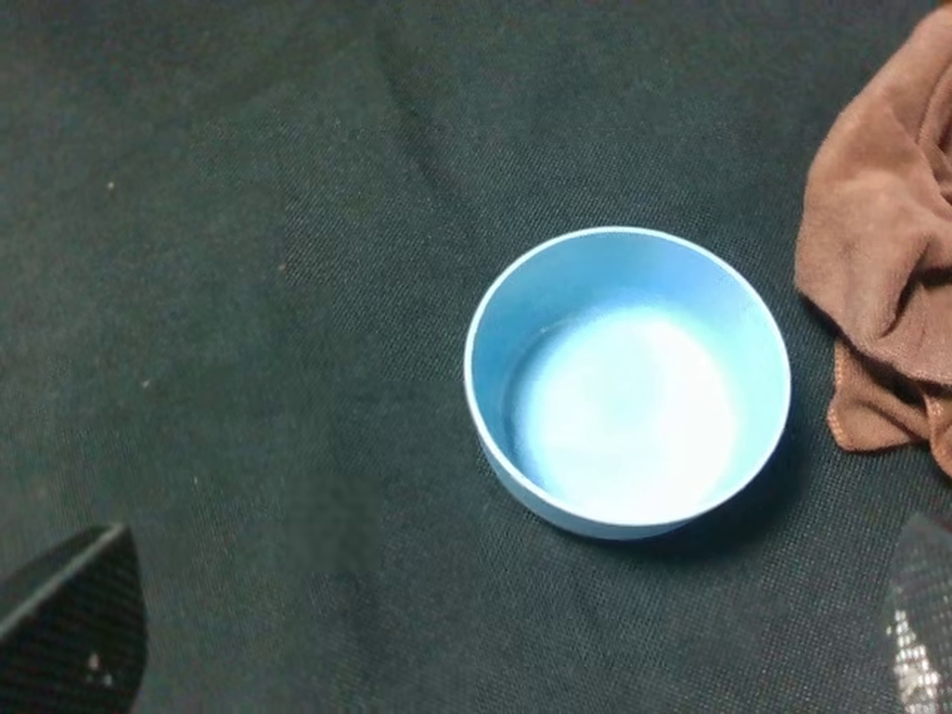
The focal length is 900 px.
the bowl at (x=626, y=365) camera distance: 36.7 centimetres
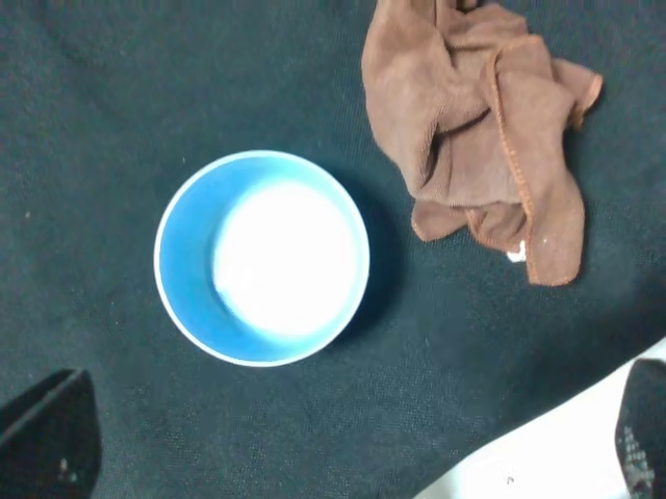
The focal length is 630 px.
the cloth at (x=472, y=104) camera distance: 33.3 centimetres
